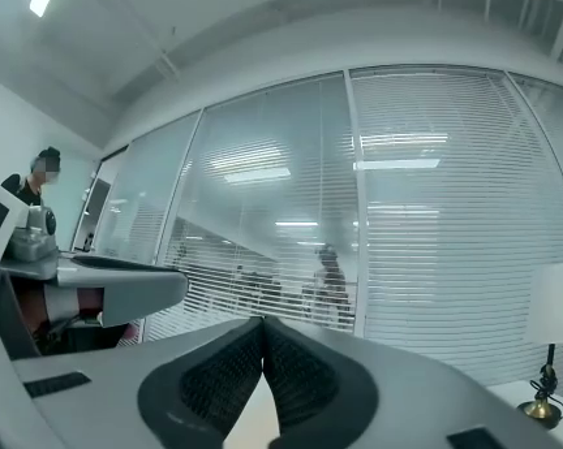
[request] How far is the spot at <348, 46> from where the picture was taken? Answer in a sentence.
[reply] The spot at <348, 46> lies at roughly 104 cm from the camera.
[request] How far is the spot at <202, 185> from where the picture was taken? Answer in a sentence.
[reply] The spot at <202, 185> lies at roughly 106 cm from the camera.
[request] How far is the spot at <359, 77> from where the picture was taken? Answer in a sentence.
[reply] The spot at <359, 77> lies at roughly 95 cm from the camera.
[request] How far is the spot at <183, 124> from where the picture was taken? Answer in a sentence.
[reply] The spot at <183, 124> lies at roughly 136 cm from the camera.
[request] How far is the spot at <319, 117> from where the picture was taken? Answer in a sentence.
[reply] The spot at <319, 117> lies at roughly 95 cm from the camera.
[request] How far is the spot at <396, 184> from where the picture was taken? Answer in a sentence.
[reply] The spot at <396, 184> lies at roughly 73 cm from the camera.
